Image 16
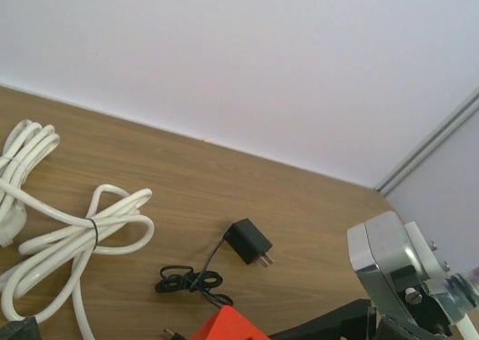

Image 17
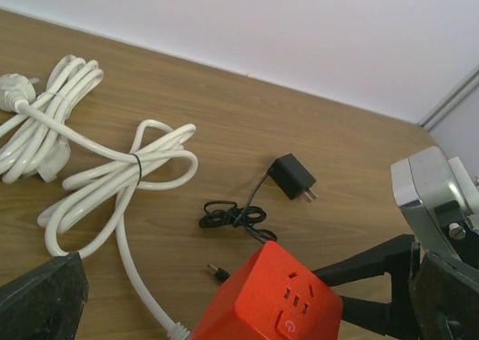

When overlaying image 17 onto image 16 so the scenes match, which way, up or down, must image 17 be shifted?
down
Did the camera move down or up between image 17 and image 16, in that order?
up
